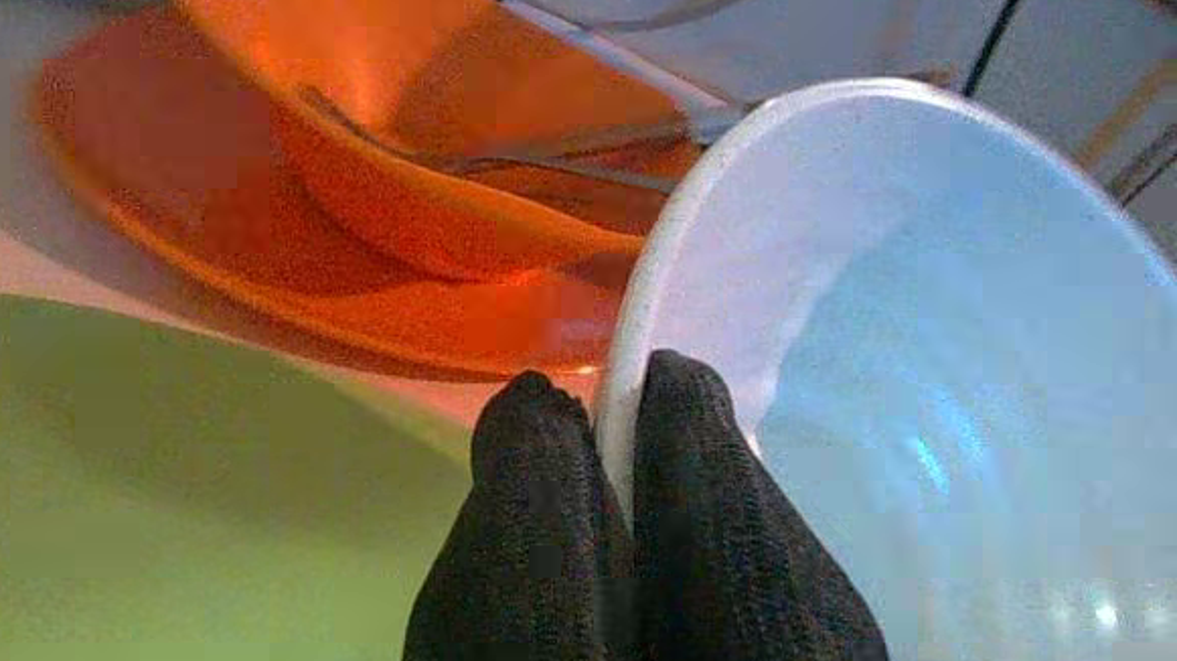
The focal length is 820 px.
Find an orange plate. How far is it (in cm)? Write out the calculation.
Position in the image: (215, 207)
Endpoints: (44, 67), (584, 368)
Apparent span = √((584 - 44)² + (368 - 67)²) = 618 px
Actual span ≈ 19.4 cm
Depth = focal length · actual span / apparent span = 820 · 19.4 / 618 = 25.7 cm
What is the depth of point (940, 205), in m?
0.156
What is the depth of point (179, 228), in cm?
22.8
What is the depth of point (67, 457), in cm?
17.0
